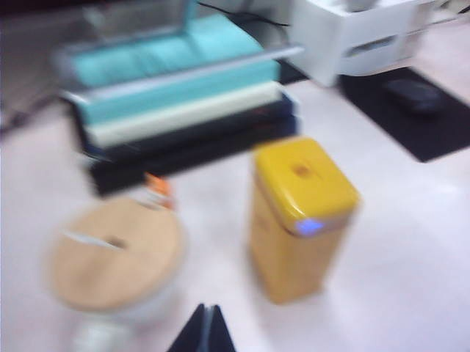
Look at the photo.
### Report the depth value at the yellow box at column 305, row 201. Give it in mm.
231

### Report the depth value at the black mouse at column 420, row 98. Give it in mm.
511

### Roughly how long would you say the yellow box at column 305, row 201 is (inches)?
5.7

